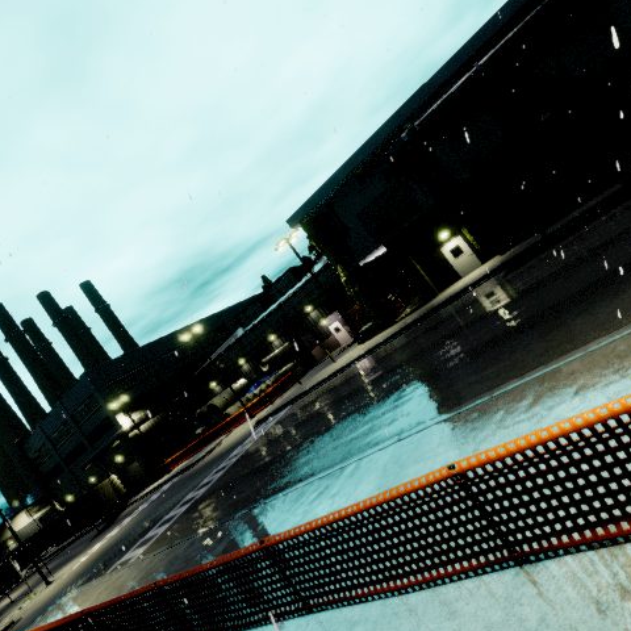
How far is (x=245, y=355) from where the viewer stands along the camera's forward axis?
49.7 metres

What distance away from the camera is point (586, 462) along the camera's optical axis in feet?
11.7

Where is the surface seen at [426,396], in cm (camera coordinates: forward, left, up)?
(1152, -302, -220)

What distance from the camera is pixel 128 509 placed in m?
42.5

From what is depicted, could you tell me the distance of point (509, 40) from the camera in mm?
21235

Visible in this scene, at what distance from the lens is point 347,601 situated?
5.22m

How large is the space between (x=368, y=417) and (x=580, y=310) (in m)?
6.71

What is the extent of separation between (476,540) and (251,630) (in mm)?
4002

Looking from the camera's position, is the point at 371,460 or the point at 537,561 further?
the point at 371,460

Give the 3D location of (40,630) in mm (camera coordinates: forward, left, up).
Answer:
(10424, 6774, -7738)

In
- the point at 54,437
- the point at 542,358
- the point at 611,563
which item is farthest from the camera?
the point at 54,437

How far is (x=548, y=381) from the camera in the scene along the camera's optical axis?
6992 millimetres

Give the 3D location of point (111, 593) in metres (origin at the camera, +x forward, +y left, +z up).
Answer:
(14.07, 6.79, -9.23)

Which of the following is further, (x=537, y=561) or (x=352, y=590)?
(x=352, y=590)

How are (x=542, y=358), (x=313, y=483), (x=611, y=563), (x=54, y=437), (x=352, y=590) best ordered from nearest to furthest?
(x=611, y=563) → (x=352, y=590) → (x=542, y=358) → (x=313, y=483) → (x=54, y=437)

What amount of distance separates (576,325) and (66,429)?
60.7 metres

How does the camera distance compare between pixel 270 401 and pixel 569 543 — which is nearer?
pixel 569 543

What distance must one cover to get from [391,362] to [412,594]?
14.9 meters

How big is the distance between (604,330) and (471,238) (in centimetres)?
1947

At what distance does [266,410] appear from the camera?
123 ft

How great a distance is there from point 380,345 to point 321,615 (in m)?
21.1

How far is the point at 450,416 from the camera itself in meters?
8.39

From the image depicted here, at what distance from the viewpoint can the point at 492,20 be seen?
2177 cm
